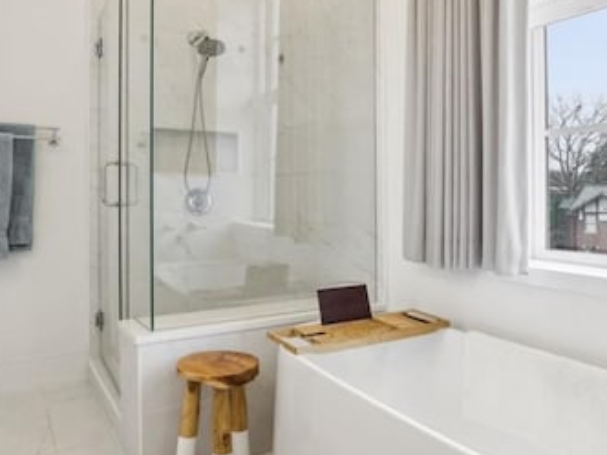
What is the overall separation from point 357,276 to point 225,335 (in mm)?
699

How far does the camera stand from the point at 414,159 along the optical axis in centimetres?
215

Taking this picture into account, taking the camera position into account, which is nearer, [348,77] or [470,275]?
[470,275]

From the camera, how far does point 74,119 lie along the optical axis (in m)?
3.03

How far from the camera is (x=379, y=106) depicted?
8.12 feet

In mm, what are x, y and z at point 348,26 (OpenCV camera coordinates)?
(211, -940, 2511)

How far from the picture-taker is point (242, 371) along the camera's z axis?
6.28 feet

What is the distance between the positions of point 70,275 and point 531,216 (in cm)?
238

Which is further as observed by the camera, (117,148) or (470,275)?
(117,148)

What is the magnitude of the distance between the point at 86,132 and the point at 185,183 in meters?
1.11

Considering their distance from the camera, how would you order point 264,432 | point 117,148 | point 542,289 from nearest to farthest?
point 542,289
point 264,432
point 117,148

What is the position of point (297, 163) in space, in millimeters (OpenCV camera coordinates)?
(-26, -300, 2546)

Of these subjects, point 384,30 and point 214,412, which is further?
point 384,30

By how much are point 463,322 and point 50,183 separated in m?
2.22

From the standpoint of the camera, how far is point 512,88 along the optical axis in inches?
69.3

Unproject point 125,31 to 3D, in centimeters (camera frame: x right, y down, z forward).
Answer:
(-80, -89, 248)

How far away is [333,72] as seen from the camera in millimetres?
2563

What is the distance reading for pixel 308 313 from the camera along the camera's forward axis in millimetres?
2395

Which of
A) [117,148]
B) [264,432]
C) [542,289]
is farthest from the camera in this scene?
[117,148]

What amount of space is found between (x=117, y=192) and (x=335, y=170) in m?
1.06

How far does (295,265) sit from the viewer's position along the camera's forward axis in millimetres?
2530

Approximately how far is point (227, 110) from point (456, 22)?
3.35 feet

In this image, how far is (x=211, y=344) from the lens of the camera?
2149 mm
